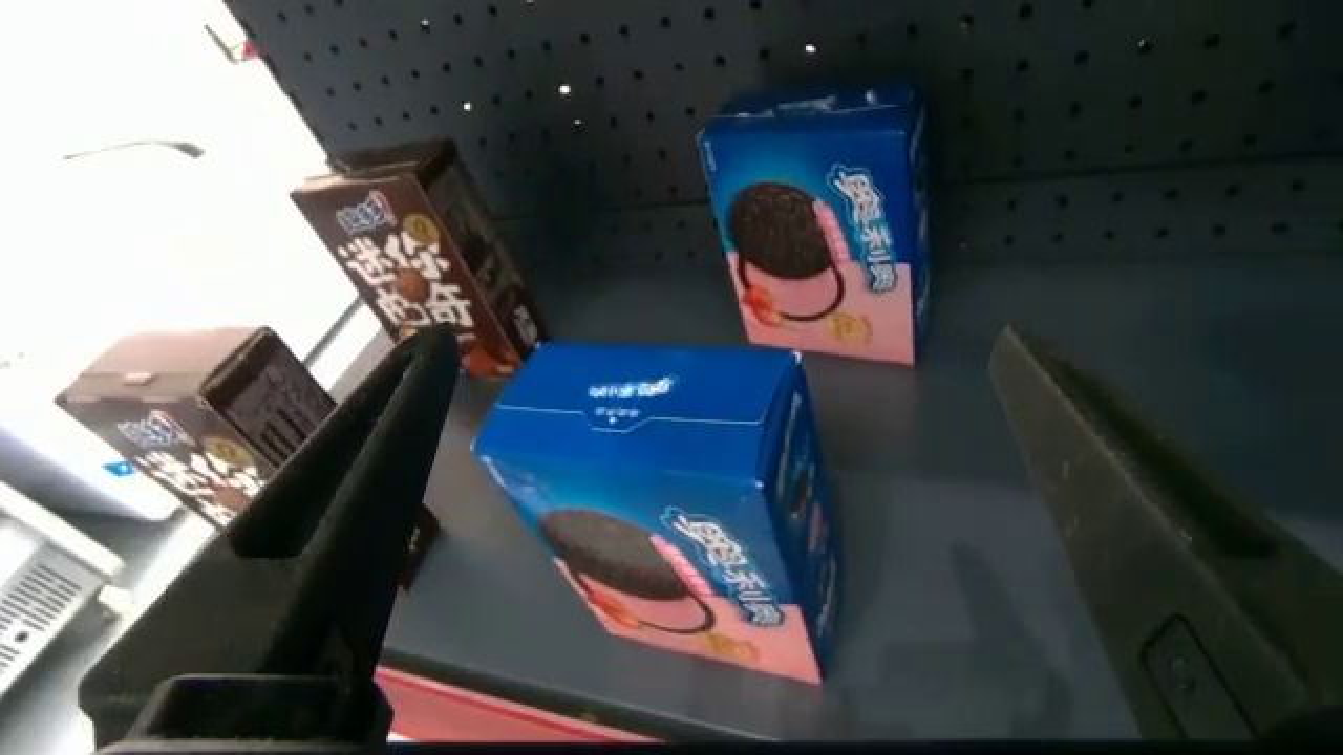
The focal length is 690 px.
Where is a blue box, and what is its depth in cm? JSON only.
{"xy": [645, 447], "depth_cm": 19.6}
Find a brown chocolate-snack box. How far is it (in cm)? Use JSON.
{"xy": [393, 210], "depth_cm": 37.6}
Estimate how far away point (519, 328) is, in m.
0.440
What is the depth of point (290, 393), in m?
0.296
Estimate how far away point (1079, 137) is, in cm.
34.9
